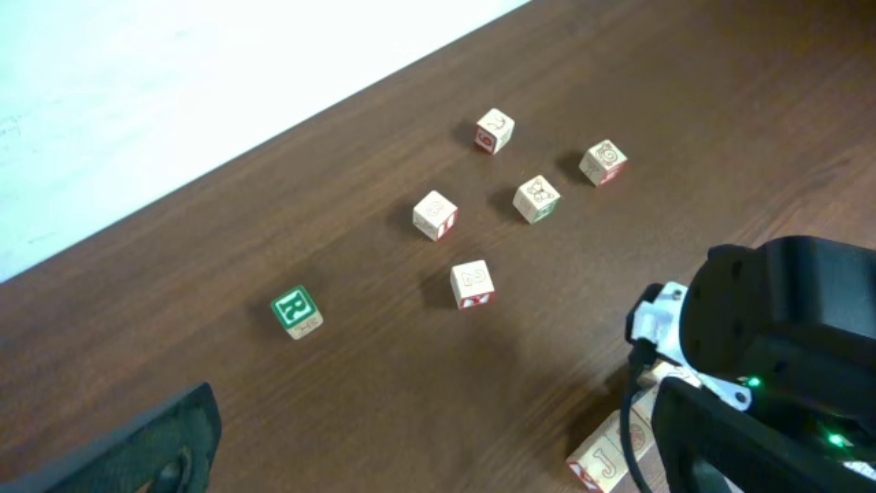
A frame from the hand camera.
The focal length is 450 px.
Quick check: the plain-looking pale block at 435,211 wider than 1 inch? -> Yes.
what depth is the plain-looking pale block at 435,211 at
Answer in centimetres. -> 41.9 centimetres.
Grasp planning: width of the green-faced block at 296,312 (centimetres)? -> 3.0 centimetres.
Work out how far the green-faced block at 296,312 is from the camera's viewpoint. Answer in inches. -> 14.6 inches.
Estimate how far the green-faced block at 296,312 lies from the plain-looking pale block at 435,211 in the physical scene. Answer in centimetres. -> 15.4 centimetres.
